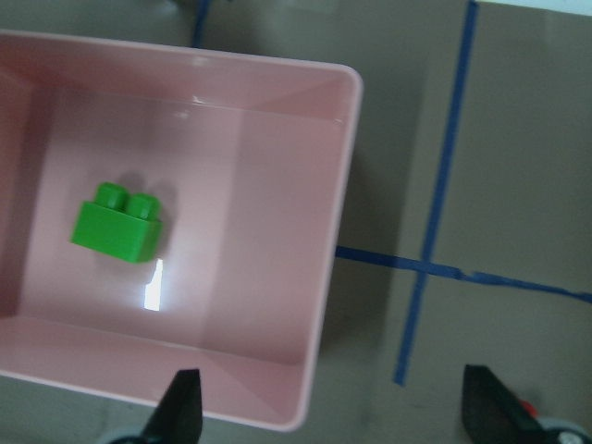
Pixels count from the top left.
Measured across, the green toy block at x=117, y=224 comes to 6.6cm.
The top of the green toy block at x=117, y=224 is 4.0cm above the work surface.
